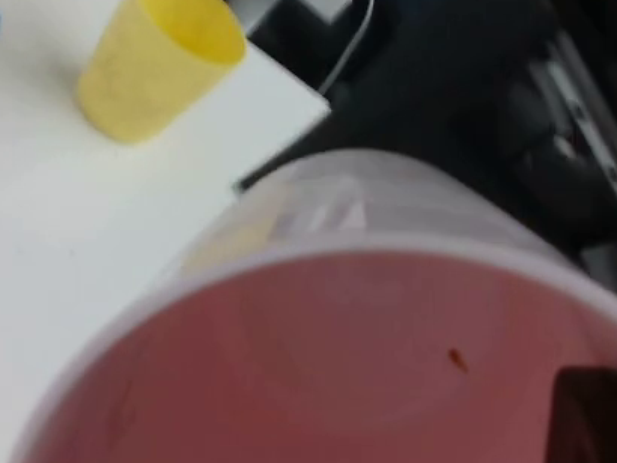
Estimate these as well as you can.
Checking pixel (11, 372) against pixel (166, 209), the one with less depth is pixel (11, 372).
Pixel (166, 209) lies at a distance from pixel (196, 24) of about 4.5 inches.
Comparing how far pixel (18, 77) and pixel (57, 314) are from the camera, the farther is pixel (18, 77).
Pixel (580, 429) lies at a distance from pixel (11, 372) of about 13.0 inches.
From the lens, pixel (29, 50) is about 21.8 inches away.
The depth of pixel (196, 24) is 21.8 inches.
Pixel (580, 429) sits 4.1 inches from the camera.
